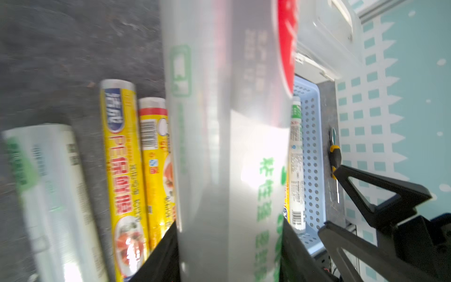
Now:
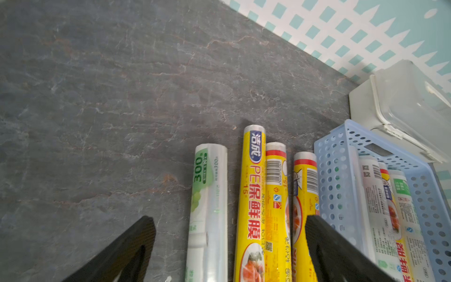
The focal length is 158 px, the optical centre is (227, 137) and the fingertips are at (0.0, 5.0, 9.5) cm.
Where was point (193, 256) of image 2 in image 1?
[38, 260]
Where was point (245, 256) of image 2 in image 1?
[116, 230]
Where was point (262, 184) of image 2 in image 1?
[130, 153]
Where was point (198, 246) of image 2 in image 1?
[39, 251]
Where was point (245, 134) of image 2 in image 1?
[100, 95]
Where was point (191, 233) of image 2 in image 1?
[29, 240]
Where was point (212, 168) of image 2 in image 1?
[32, 161]
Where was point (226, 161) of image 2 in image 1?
[65, 142]
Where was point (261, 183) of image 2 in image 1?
[126, 154]
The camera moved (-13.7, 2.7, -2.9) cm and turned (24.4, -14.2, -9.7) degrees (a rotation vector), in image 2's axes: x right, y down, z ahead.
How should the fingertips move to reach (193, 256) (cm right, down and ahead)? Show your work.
In image 1: (38, 260)
Lens distortion: small
With the camera's turn undone = (38, 260) rotated by (-24.4, 14.2, 9.7) degrees = (34, 310)
Parallax in x = 34 − 193 = -159 px
Pixels from centre = 34 − 227 = -193 px
Depth = (focal length × move right − pixels from centre × move ahead) ÷ parallax = (158 × (-13.7) − (-193) × (-2.9)) ÷ (-159) = (-2164.6 − 559.7) ÷ (-159) = -2724.3 ÷ (-159) = 17.1 cm
Right of the camera ≈ -3.7 cm
Down from the camera ≈ 12.2 cm
From the fingertips = (right, down, depth) − fingertips = (-3.7, 12.2, 17.1) − (0.0, 5.0, 9.5) = (-3.7, 7.2, 7.6) cm
Would the fingertips close on that exact spot? no
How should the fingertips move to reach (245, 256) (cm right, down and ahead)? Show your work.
In image 1: (116, 230)
Lens distortion: small
With the camera's turn undone = (116, 230) rotated by (-24.4, 14.2, 9.7) degrees = (116, 301)
Parallax in x = 116 − 245 = -129 px
Pixels from centre = 116 − 227 = -111 px
Depth = (focal length × move right − pixels from centre × move ahead) ÷ parallax = (158 × (-13.7) − (-111) × (-2.9)) ÷ (-129) = (-2164.6 − 321.9) ÷ (-129) = -2486.5 ÷ (-129) = 19.3 cm
Right of the camera ≈ 2.2 cm
Down from the camera ≈ 13.7 cm
From the fingertips = (right, down, depth) − fingertips = (2.2, 13.7, 19.3) − (0.0, 5.0, 9.5) = (2.2, 8.7, 9.8) cm
Would the fingertips close on that exact spot? no
